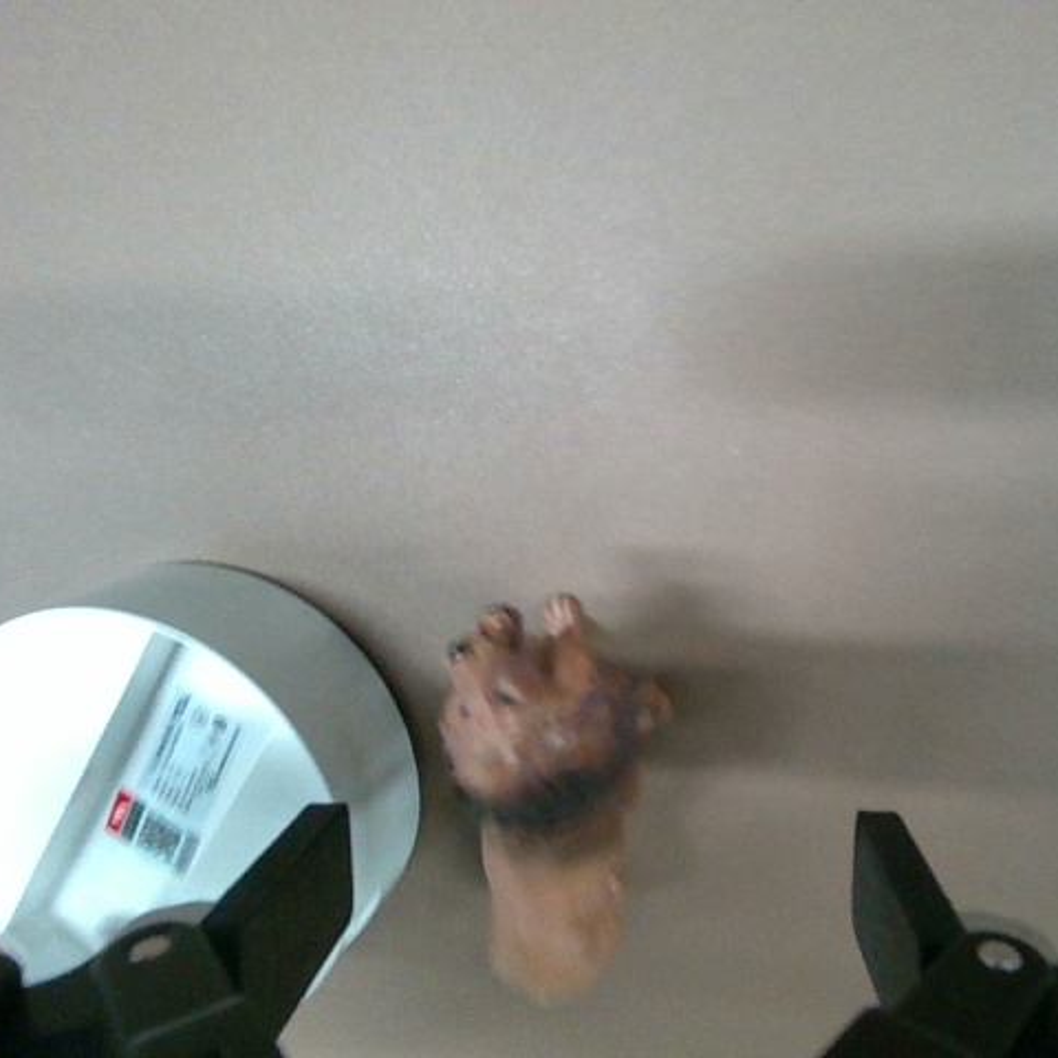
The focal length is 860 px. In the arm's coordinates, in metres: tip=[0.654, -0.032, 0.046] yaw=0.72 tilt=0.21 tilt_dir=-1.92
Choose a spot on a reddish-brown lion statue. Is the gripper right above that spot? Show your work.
Reddish-brown lion statue: pixel (543, 796)
Where the gripper would land: (603, 861)
Offset right in the image ≈ -0.005 m
Offset up in the image ≈ 0.023 m
Image right, in the arm's axes = (cos(yaw), sin(yaw)) = (cos(0.72), sin(0.72)) = (0.752, 0.659)
Image up, in the arm's axes = (-sin(yaw), cos(yaw)) = (-0.659, 0.752)
Move = offset right · image right + offset up · image up = -0.005 · (0.752, 0.659) + 0.023 · (-0.659, 0.752) = (-0.019, 0.014) m
Target = tip + move = (0.654, -0.032) + (-0.019, 0.014) = (0.635, -0.018) m
Distance to move = √((-0.019)² + 0.014²) = 0.024 m
Lined up (within 0.02 m)? 0.024 ≥ 0.02, so no
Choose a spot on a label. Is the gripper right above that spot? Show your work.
Label: pixel (168, 772)
Where the gripper would land: (603, 861)
Offset right in the image ≈ -0.114 m
Offset up in the image ≈ 0.000 m
Image right, in the arm's axes = (cos(yaw), sin(yaw)) = (cos(0.72), sin(0.72)) = (0.752, 0.659)
Image up, in the arm's axes = (-sin(yaw), cos(yaw)) = (-0.659, 0.752)
Move = offset right · image right + offset up · image up = -0.114 · (0.752, 0.659) + 0.000 · (-0.659, 0.752) = (-0.086, -0.075) m
Target = tip + move = (0.654, -0.032) + (-0.086, -0.075) = (0.568, -0.107) m
Distance to move = √((-0.086)² + (-0.075)²) = 0.114 m
Lined up (within 0.02 m)? 0.114 ≥ 0.02, so no
